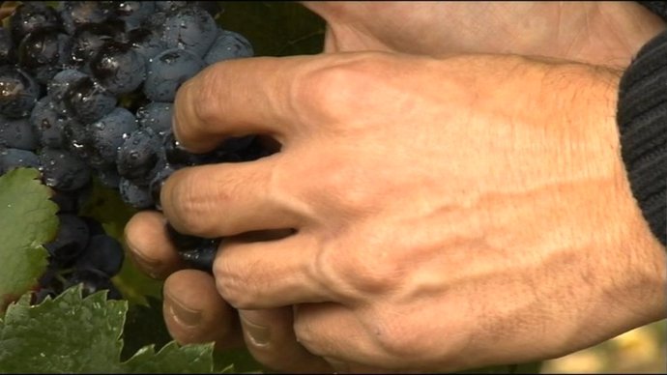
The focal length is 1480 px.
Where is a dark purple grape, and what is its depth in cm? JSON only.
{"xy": [109, 136], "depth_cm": 34.0}
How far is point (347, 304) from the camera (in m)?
0.35
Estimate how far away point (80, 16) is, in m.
0.35
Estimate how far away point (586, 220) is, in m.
0.35
